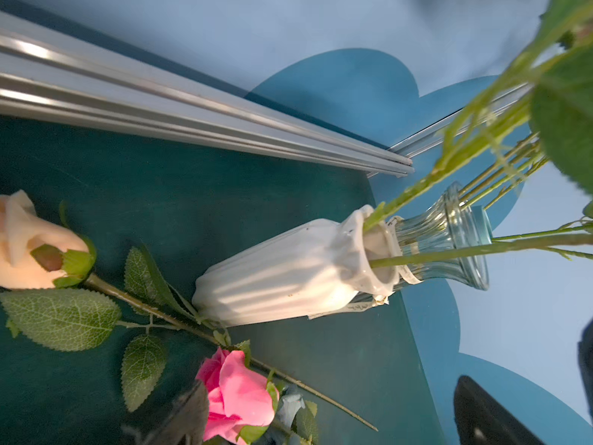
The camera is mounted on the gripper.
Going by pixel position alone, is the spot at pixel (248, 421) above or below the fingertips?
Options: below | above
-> below
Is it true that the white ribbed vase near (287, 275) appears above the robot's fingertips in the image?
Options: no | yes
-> yes
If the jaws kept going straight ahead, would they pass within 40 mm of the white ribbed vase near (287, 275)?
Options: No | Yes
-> Yes
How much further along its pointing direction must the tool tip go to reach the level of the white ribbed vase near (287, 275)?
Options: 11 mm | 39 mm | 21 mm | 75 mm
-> 75 mm
